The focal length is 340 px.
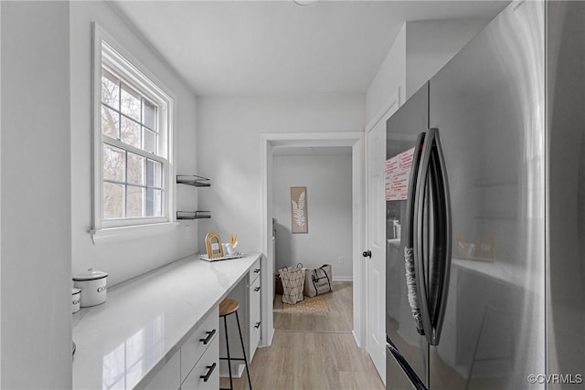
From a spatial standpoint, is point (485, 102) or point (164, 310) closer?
point (485, 102)

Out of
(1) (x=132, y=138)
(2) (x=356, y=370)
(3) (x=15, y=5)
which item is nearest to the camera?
(3) (x=15, y=5)

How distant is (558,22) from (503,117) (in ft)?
0.59

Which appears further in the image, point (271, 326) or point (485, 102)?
point (271, 326)

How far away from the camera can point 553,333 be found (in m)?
0.58

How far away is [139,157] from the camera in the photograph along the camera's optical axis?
2340 mm

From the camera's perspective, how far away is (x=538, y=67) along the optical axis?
60 centimetres

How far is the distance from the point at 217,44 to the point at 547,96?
6.80 feet

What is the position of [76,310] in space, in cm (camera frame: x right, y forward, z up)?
(-96, 149, -51)

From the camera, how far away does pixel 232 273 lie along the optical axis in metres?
2.32

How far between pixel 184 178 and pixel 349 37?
1.75 metres

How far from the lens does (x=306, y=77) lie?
2826 millimetres

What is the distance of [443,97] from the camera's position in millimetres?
949

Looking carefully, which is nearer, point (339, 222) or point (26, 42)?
point (26, 42)

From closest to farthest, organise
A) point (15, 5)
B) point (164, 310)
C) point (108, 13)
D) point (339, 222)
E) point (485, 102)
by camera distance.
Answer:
1. point (15, 5)
2. point (485, 102)
3. point (164, 310)
4. point (108, 13)
5. point (339, 222)

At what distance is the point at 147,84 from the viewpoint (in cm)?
233

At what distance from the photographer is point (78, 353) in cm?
108

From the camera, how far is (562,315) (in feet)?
1.89

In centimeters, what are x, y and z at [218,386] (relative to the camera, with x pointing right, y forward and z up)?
(-39, 174, -99)

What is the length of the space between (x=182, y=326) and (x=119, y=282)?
0.88 meters

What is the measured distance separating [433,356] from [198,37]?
7.02 feet

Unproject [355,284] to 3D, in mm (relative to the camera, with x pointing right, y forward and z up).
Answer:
(618, 3318, -885)

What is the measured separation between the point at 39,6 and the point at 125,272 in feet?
6.34
